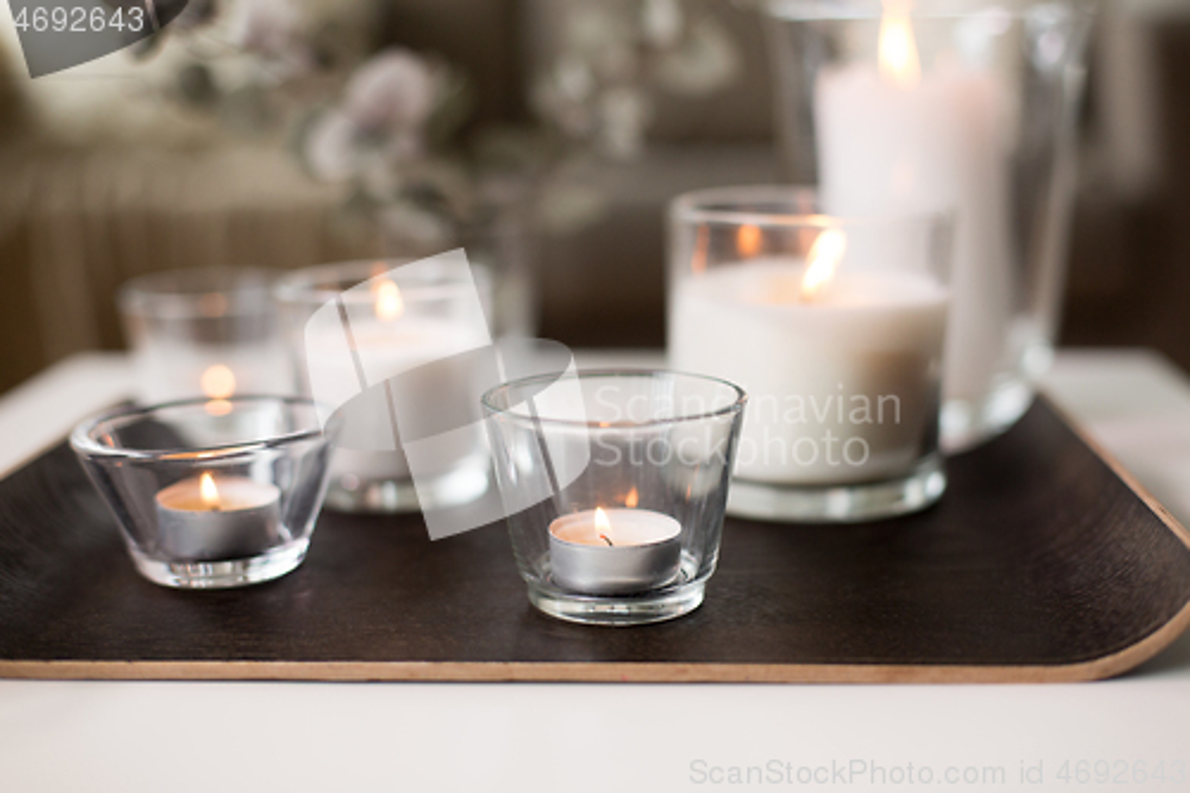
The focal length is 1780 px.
[request] how far away is the white flower seen at (391, 94) from the camera in this shot
[reply] 778 millimetres
[request] how far away is the glass votive holder seen at (817, 346) from the camera in this shot
[reply] 612 millimetres
[request] how far away is the white candle wax seen at (931, 177) from the camera in this shot
[reply] 691 millimetres
[request] how far away is the spot at pixel (182, 479) from the camera in this shot
[reply] 563 millimetres
[request] how far away is the spot at pixel (762, 346) from the camera in this shot
[reply] 616 millimetres
[request] how far away is the spot at pixel (1026, 296) from the camera in this shot
[reply] 715 millimetres
[request] Has the spot at pixel (834, 501) got more than 900 millimetres of space between it and the camera? True or false?
[reply] false
